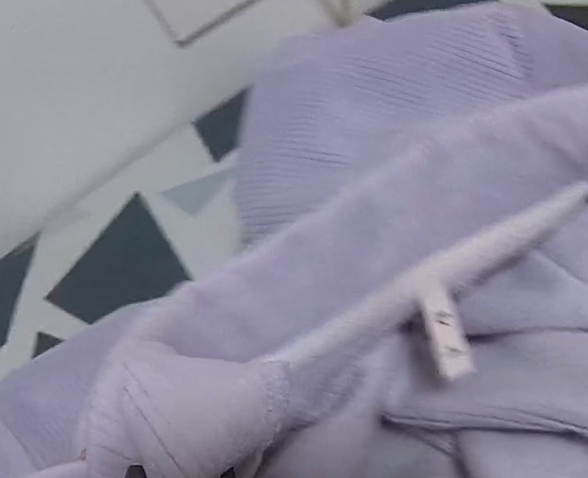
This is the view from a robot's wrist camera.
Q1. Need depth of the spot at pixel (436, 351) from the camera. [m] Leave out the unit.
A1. 0.235

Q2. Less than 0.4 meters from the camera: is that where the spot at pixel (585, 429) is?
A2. yes

